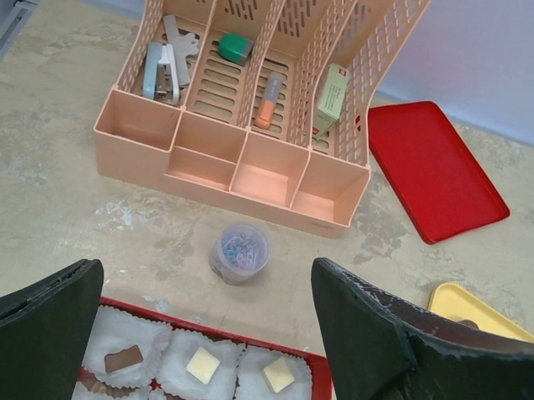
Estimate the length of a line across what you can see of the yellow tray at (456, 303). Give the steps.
True size ≈ 14.8 cm
Opposite edges: (432, 293), (529, 333)
Apparent size = √((529 - 432)² + (333 - 293)²) = 105 px
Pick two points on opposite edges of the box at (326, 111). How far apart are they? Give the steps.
True size ≈ 12.3 cm
Opposite edges: (320, 138), (338, 65)
Apparent size = √((338 - 320)² + (138 - 65)²) = 75 px
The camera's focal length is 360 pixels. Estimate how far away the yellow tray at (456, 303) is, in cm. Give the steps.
Distance = focal length × true size / apparent size = 360 × 14.8 / 105 = 50.7 cm
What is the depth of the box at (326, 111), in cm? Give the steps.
Distance = focal length × true size / apparent size = 360 × 12.3 / 75 = 59.0 cm
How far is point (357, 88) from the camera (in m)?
0.541
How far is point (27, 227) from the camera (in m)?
0.401
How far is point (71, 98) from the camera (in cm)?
49.2
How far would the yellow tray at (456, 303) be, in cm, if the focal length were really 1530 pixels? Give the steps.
Distance = focal length × true size / apparent size = 1530 × 14.8 / 105 = 215.7 cm
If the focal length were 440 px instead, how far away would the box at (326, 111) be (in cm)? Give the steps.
Distance = focal length × true size / apparent size = 440 × 12.3 / 75 = 72.2 cm
